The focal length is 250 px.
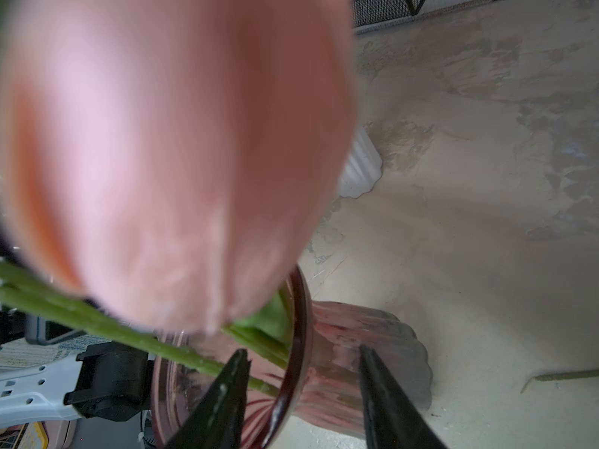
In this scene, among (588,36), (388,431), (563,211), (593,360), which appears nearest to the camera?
(388,431)

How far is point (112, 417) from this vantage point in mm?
328

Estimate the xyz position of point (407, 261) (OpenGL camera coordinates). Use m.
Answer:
(0.129, -0.041, -0.297)

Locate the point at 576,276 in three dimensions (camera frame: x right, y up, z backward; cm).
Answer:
(23.4, -4.1, -20.8)

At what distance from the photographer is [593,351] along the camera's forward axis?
0.612ft

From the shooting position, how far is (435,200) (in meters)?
0.308

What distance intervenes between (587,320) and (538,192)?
0.115 meters

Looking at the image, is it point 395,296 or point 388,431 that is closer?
point 388,431

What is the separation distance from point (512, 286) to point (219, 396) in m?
0.271

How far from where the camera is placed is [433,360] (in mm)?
243

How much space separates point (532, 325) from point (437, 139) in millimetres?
231

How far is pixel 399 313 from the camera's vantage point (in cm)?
27.9

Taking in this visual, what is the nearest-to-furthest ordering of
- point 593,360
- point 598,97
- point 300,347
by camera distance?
point 300,347, point 593,360, point 598,97

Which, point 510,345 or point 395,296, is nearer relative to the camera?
point 510,345

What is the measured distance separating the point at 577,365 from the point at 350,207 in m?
0.268

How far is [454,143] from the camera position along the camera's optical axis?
32.4cm

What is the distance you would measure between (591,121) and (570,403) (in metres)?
0.248

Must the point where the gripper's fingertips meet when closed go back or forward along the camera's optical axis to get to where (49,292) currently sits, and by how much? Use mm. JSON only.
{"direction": "back", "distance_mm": 26}

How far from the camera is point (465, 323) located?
0.787 ft

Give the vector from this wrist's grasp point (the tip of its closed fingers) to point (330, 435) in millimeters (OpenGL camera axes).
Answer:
(33, -160, -175)

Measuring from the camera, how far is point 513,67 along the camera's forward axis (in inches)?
12.57

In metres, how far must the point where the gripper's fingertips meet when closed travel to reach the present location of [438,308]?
0.219

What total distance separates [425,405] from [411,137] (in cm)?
31.4

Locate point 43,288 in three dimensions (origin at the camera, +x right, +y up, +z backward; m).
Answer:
(-0.068, -0.016, -0.069)

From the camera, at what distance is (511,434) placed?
19.4 cm

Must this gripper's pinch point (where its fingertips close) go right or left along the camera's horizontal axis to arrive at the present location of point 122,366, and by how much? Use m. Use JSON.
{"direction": "left", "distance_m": 0.234}

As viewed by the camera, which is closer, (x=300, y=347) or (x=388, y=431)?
(x=388, y=431)
